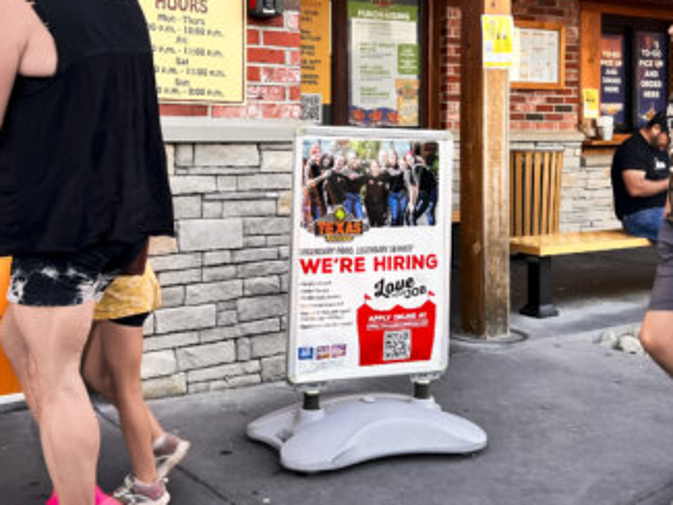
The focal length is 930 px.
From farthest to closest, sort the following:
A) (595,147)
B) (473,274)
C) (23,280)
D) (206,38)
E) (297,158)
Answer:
(595,147) > (473,274) > (206,38) > (297,158) > (23,280)

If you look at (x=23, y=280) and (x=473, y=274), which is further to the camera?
(x=473, y=274)

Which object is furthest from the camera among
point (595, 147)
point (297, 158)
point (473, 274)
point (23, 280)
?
point (595, 147)

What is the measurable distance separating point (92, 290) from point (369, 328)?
139 centimetres

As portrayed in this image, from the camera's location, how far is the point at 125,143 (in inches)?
92.1

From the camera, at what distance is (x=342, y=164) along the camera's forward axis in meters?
3.44

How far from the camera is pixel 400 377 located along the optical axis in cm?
468

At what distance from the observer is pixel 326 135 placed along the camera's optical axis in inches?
133

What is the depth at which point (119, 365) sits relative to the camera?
2.79m

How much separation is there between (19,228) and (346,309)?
1510 mm

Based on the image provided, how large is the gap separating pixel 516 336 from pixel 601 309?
1071mm

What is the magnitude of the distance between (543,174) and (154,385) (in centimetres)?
362

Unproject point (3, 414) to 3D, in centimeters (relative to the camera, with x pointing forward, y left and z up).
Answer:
(389, 137, -67)

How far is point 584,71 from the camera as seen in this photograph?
9.45 metres

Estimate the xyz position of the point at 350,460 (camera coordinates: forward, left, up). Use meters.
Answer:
(3.28, -0.05, -0.72)

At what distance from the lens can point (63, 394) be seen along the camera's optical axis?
7.78 ft

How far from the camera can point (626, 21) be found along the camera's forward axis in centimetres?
982

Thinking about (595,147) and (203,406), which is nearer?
(203,406)

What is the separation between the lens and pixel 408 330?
3.63 meters

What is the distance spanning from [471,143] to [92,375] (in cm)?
298

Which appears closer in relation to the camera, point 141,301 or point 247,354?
point 141,301

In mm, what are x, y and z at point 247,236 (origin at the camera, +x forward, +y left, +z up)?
(4268, 408, 72)

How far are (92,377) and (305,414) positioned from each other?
0.92 meters
